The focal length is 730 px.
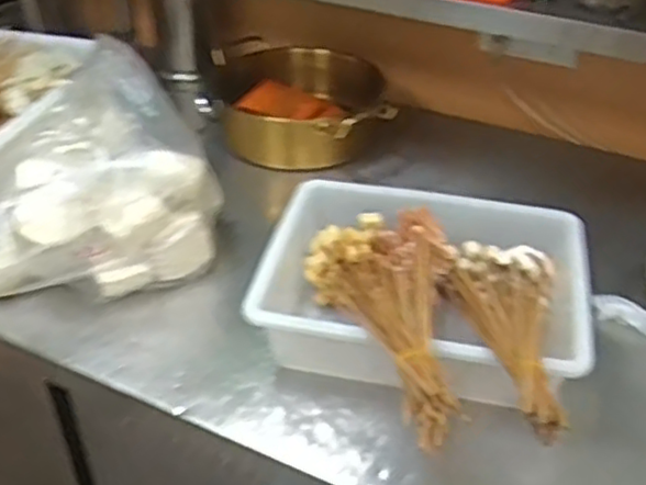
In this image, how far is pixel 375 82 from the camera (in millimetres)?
1302

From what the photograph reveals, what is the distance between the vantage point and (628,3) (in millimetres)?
1001

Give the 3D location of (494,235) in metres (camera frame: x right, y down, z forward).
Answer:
(0.221, -0.009, 0.938)

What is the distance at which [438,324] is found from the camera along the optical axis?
871mm

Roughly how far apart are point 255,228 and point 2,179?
1.470ft

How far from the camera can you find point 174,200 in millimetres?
920

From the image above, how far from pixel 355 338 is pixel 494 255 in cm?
25.2

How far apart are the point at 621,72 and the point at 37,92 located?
3.189ft

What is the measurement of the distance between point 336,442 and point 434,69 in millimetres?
886

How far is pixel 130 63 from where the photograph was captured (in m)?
0.96

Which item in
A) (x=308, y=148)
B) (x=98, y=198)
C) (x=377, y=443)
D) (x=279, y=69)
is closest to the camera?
(x=377, y=443)

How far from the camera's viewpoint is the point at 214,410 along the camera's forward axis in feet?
2.60

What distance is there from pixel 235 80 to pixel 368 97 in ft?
0.81

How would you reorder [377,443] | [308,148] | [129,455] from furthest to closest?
1. [308,148]
2. [129,455]
3. [377,443]

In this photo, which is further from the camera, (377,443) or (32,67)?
(32,67)

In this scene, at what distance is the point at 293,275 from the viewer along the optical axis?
0.94m

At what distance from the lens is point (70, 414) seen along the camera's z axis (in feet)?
3.12

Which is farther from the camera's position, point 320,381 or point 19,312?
point 19,312

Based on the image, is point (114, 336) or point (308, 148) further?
point (308, 148)

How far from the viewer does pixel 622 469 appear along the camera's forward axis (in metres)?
0.75

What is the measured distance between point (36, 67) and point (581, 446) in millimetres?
1003

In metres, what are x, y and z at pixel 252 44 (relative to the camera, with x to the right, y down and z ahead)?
(-0.140, -0.391, 1.434)

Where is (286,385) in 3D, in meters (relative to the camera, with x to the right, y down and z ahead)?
(-0.041, 0.160, 0.819)
